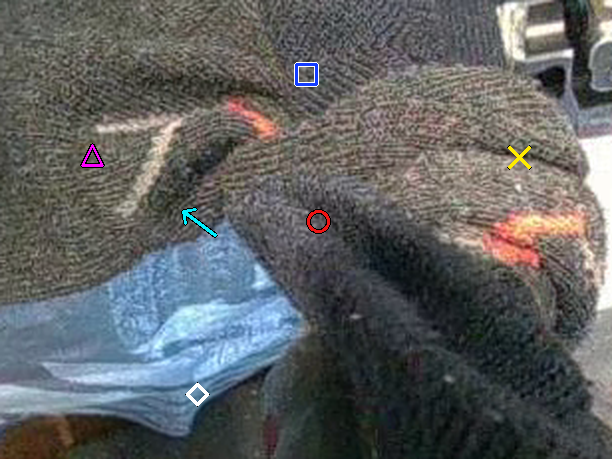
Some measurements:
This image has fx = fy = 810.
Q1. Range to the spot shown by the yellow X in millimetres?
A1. 85 millimeters

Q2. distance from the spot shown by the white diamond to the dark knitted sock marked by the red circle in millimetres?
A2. 538 millimeters

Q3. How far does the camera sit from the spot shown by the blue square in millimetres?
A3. 111 millimeters

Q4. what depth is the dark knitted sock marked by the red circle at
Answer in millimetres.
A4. 79 millimeters

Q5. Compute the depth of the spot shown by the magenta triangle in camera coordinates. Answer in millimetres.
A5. 109 millimeters

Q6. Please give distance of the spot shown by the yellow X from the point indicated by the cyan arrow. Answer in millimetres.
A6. 45 millimeters

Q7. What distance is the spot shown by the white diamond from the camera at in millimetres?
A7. 596 millimeters

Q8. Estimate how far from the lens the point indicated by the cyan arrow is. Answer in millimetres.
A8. 109 millimeters

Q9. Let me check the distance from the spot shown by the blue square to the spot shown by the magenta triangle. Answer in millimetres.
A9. 30 millimeters

